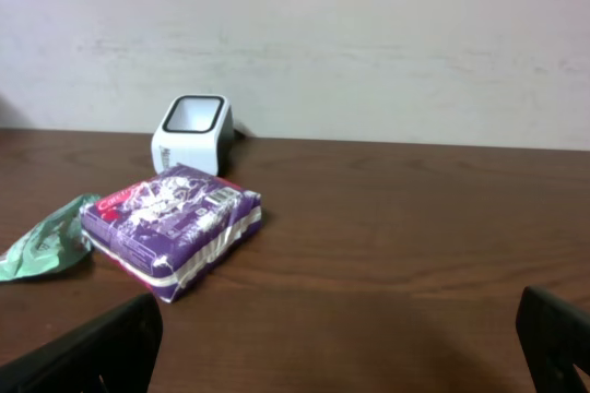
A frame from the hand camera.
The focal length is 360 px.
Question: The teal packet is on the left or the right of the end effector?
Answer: Left, no doubt.

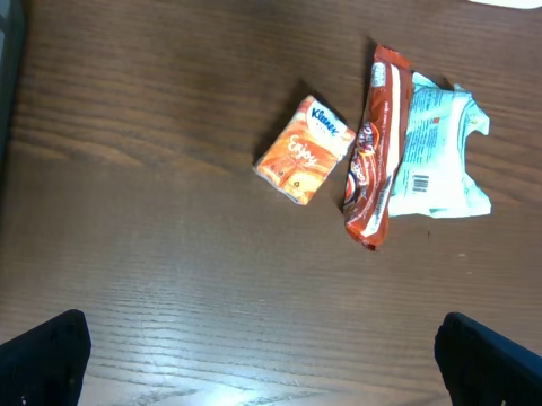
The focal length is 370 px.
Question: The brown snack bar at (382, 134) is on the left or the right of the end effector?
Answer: Right, no doubt.

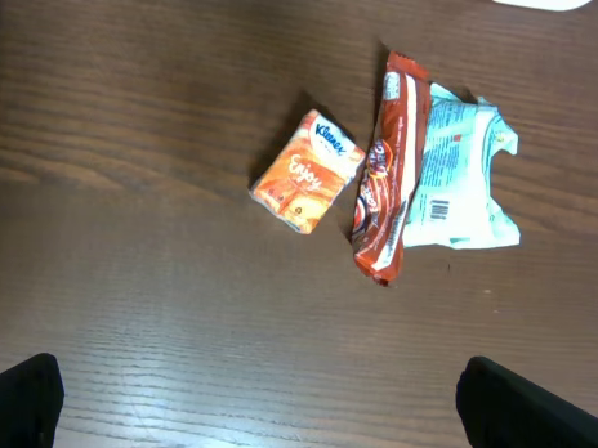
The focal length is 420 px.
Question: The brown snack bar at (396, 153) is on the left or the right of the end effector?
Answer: Right, no doubt.

